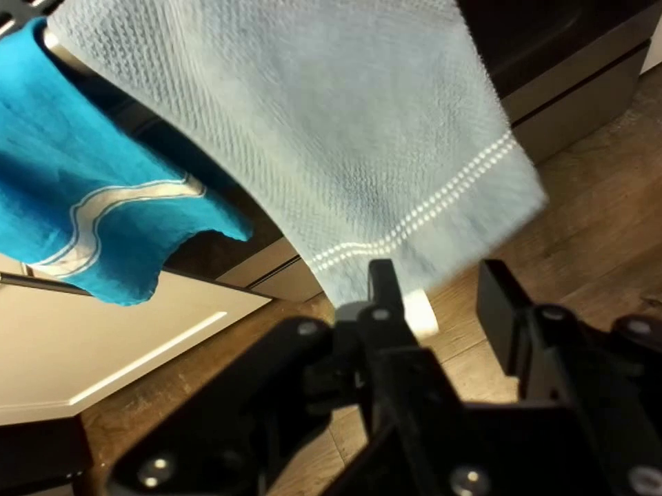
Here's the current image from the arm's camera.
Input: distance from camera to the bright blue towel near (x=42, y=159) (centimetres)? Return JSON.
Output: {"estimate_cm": 34.4}
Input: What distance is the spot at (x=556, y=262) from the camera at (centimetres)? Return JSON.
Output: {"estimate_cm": 98.8}
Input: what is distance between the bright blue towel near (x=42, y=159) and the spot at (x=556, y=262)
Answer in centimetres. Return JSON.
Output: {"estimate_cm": 91.2}
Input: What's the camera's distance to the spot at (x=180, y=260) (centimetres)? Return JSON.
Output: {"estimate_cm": 67.1}
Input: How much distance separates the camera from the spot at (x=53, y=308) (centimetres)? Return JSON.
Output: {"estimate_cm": 64.5}
